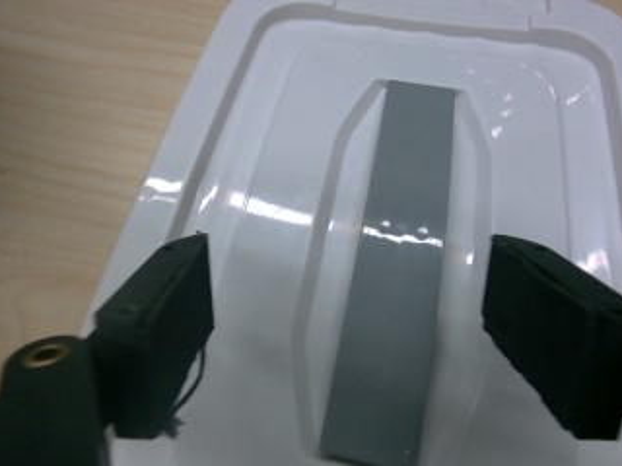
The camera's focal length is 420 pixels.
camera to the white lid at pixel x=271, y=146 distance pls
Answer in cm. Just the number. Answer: 15.9
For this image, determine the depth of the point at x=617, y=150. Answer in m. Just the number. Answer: 0.149
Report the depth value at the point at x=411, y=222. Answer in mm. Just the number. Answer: 144
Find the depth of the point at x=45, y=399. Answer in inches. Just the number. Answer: 2.0
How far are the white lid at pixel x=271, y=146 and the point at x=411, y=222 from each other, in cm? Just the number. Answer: 5.9
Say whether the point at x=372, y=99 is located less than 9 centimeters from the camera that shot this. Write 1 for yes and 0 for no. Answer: 0
